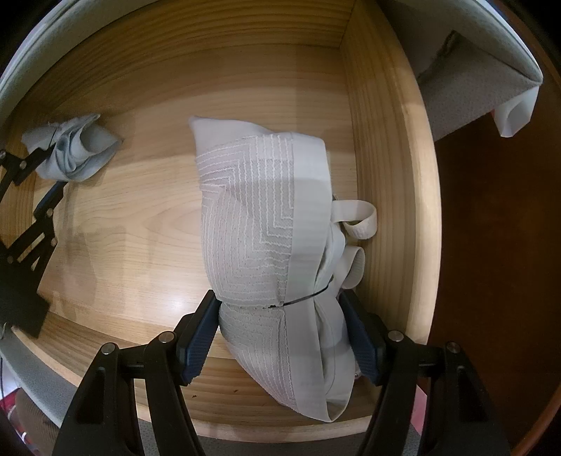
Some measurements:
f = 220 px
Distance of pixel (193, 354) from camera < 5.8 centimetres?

no

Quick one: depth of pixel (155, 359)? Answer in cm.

6.1 centimetres

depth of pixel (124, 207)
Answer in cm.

14.7 centimetres

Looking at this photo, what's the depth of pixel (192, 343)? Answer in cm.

7.5 centimetres

